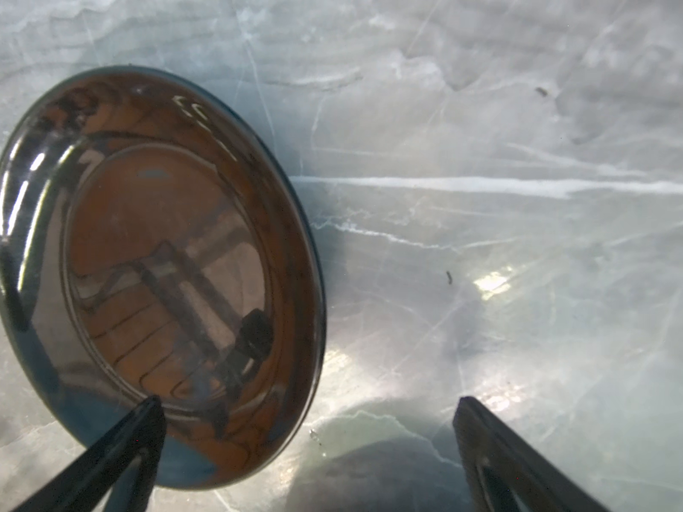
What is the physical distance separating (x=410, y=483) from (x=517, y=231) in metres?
0.105

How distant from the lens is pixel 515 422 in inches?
4.59

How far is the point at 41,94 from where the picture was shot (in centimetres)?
11.8

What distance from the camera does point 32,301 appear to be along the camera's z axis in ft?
0.387

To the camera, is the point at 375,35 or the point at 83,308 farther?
the point at 83,308

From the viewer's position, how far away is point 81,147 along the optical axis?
0.104 m

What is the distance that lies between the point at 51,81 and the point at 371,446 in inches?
8.24

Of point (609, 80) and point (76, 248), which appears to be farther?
point (76, 248)

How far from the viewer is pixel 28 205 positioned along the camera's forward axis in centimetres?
10.9

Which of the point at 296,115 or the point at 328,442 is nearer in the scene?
the point at 296,115

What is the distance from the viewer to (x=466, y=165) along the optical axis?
0.103m

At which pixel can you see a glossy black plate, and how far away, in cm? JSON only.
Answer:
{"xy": [161, 275], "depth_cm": 11.8}

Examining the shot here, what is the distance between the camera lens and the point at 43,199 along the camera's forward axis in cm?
11.0

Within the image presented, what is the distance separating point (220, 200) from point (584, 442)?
0.159 meters

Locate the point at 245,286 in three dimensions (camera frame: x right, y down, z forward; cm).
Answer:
(-4.0, 1.2, 11.4)

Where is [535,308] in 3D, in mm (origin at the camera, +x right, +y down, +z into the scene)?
(67, 17, 109)

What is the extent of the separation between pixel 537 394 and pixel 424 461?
5.0 cm

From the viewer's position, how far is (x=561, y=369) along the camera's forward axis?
111 mm
